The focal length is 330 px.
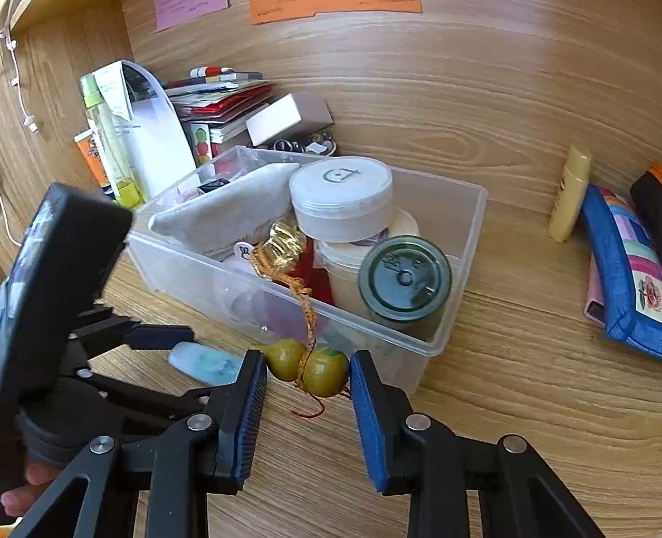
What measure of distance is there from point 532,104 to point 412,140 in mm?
149

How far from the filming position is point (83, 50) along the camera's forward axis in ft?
1.02

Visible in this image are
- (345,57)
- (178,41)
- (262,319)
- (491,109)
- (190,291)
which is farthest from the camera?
(178,41)

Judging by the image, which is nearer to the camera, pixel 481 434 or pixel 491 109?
pixel 481 434

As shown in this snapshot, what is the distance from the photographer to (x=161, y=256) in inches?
8.38

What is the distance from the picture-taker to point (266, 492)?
14.8 centimetres

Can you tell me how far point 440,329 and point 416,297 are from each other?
20 mm

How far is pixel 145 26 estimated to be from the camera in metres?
0.35

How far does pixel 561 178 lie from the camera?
288mm

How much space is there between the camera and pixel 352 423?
0.589 feet

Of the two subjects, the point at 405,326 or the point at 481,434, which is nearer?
the point at 405,326

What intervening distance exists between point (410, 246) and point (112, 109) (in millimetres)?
397

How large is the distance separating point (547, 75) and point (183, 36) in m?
0.47

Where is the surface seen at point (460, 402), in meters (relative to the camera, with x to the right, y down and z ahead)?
(0.084, 0.083, 0.183)

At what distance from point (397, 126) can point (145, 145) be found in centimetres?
31.8

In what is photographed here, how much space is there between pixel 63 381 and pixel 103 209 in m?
0.07

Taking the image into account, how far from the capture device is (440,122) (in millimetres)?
321

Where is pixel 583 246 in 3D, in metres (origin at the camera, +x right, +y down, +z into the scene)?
(0.281, -0.028, 0.282)

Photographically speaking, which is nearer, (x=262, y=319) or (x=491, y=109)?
(x=262, y=319)

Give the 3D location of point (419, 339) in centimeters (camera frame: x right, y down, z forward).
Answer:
(4.0, 3.1, 14.0)

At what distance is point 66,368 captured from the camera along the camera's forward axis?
0.11 meters

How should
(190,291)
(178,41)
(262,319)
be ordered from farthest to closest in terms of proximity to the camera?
(178,41) > (190,291) > (262,319)

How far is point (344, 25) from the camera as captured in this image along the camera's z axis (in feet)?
0.94
